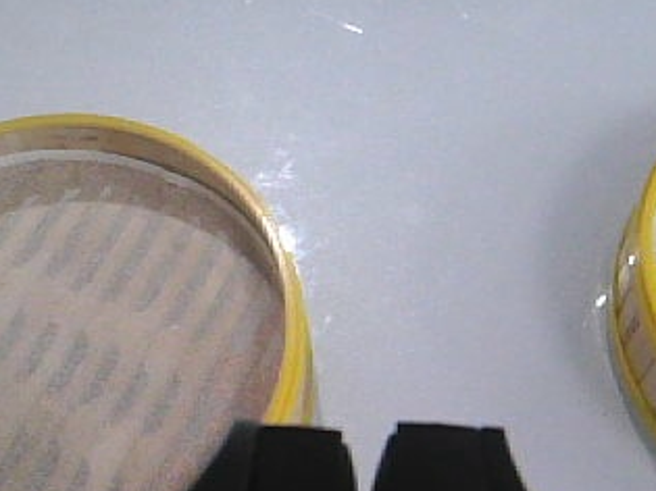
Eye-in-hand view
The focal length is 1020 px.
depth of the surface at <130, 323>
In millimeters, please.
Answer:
471 mm
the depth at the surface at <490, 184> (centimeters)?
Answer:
52.4 cm
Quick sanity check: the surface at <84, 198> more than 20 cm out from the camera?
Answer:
yep
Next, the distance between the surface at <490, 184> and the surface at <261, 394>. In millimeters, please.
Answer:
166 mm
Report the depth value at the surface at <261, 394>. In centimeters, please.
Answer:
45.2 cm
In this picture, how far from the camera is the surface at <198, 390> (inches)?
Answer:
17.9 in
